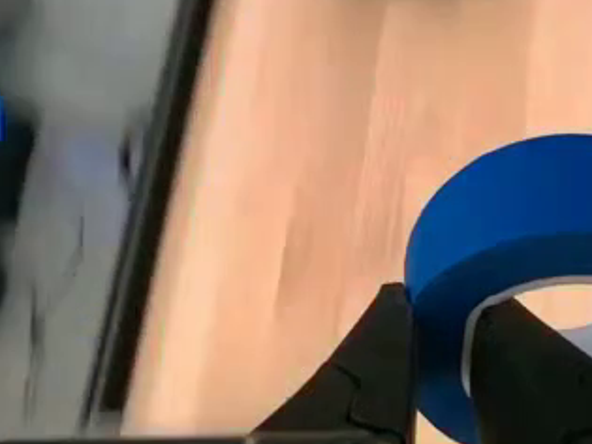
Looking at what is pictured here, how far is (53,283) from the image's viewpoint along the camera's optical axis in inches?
81.04

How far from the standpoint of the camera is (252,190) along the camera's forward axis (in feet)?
1.290

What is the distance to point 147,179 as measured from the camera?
438 mm

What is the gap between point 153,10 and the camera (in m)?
2.161

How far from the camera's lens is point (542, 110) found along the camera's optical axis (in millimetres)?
281

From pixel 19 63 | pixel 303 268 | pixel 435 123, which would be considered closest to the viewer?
pixel 435 123

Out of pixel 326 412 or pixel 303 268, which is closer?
pixel 326 412

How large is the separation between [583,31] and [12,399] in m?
2.120

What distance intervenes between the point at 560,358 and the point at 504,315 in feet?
0.052

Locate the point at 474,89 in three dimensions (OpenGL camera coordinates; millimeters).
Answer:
(94, 70, -308)

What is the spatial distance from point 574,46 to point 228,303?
244mm

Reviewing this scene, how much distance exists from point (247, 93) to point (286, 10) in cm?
6.3

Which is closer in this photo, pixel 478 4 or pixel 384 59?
pixel 478 4

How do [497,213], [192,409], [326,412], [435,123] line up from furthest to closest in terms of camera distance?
[192,409], [435,123], [497,213], [326,412]

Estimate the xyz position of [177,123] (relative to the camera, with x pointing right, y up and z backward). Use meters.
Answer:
(-0.083, 0.071, -0.448)

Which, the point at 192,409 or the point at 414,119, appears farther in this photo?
the point at 192,409

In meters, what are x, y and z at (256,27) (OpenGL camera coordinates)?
(-0.027, 0.137, -0.431)

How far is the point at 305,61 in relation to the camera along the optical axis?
393 mm

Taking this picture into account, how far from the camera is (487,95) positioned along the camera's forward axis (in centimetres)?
30.2

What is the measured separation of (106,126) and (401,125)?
1991 mm

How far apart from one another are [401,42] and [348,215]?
10.6 centimetres

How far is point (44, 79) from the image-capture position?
2.327 m

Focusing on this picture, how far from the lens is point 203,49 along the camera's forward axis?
1.513 feet
